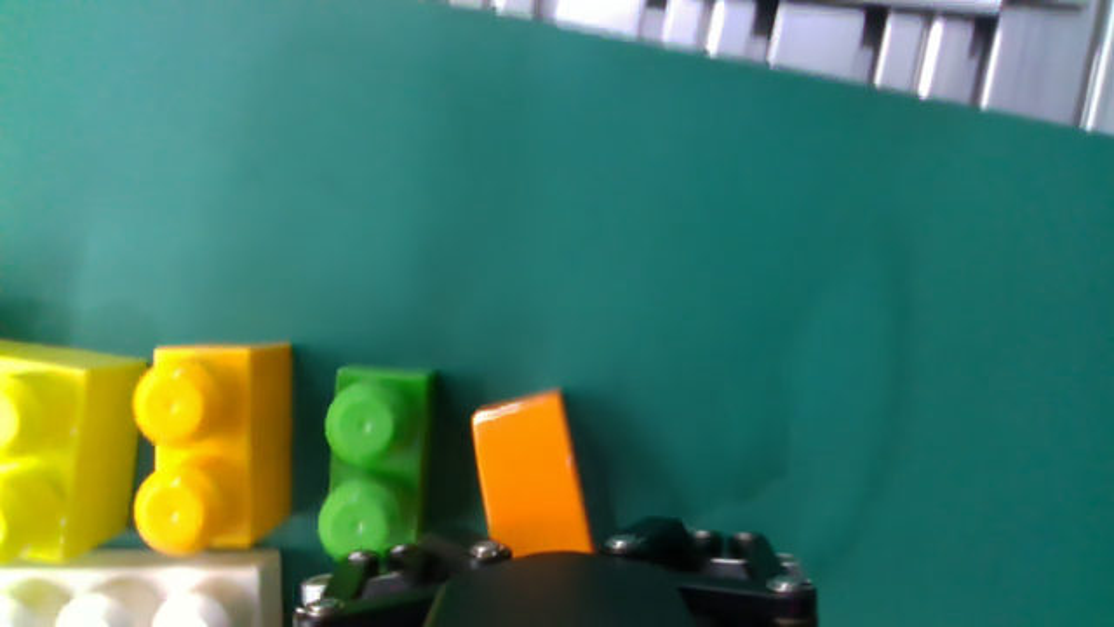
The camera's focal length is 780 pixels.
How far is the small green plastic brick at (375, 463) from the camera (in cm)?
26.3
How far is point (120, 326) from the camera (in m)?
0.290
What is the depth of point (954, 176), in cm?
28.6
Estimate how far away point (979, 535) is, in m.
0.291
